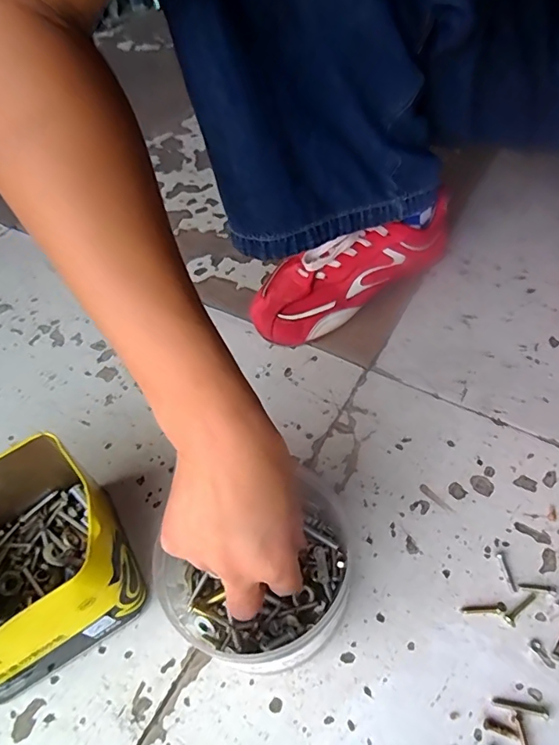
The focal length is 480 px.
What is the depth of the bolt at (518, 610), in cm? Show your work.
Edges: (533, 593), (508, 624)
Real span ~ 2.7 cm
Span in the image = sqrt((533 - 508)**2 + (624 - 593)**2) = 40 px
Distance = focal length * real span / span in the image = 480 * 2.7 / 40 = 32.4 cm
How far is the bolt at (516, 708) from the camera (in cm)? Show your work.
Edges: (491, 700), (549, 713)
Real span ~ 3.6 cm
Span in the image = sqrt((549 - 491)**2 + (713 - 700)**2) = 59 px
Distance = focal length * real span / span in the image = 480 * 3.6 / 59 = 29.3 cm
